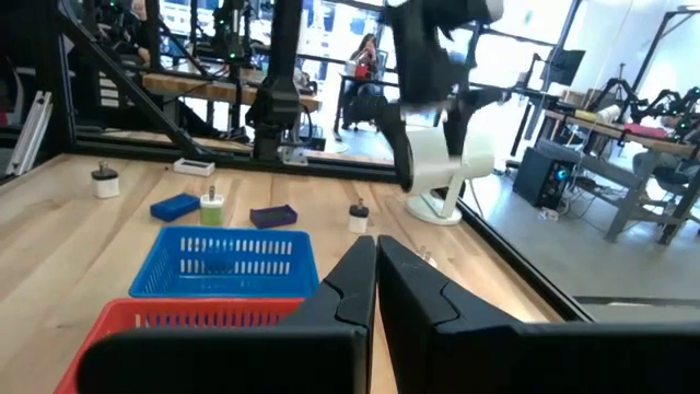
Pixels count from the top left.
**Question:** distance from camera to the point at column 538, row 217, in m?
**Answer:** ~3.09 metres

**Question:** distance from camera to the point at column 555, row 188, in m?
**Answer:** ~3.16 metres

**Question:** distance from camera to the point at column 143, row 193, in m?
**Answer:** ~0.55 metres

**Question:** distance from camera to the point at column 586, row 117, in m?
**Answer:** ~3.14 metres

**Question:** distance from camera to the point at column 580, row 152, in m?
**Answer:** ~3.18 metres

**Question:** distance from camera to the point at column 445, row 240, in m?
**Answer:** ~0.57 metres

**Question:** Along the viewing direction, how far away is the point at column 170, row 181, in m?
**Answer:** ~0.60 metres

